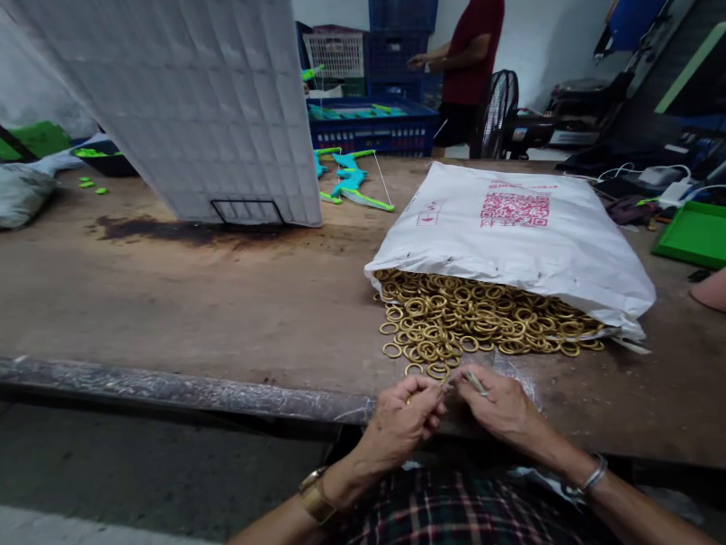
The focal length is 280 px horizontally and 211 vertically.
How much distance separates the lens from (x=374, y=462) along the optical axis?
0.237m

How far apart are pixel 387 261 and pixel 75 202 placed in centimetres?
102.7

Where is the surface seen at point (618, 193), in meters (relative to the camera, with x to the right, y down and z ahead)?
(0.759, -0.310, 0.789)

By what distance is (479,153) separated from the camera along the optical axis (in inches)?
44.22

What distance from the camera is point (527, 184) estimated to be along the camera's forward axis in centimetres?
84.8

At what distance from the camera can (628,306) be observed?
38.9 cm

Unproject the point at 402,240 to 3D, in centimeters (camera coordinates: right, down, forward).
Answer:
(7.1, -7.5, 49.8)

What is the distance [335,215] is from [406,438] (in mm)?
671

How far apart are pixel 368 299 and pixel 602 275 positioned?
376 millimetres

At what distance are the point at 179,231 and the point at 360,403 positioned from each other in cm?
69.5

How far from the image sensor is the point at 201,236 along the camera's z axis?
712 millimetres

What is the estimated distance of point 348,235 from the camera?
2.246 ft

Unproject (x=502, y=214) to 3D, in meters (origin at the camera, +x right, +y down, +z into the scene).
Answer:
(0.309, -0.169, 0.606)

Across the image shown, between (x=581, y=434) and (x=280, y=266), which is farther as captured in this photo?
(x=280, y=266)

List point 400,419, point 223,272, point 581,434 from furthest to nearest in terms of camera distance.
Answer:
point 223,272 → point 581,434 → point 400,419

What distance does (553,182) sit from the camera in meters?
0.855

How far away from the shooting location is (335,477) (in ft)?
0.779

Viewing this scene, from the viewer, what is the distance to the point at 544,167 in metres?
0.996

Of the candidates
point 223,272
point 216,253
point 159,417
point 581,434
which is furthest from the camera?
point 159,417

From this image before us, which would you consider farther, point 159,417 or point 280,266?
point 159,417

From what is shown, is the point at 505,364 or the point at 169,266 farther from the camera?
the point at 169,266

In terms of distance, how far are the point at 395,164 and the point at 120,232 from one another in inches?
35.34

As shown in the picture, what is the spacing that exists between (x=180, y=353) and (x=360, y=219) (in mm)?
533
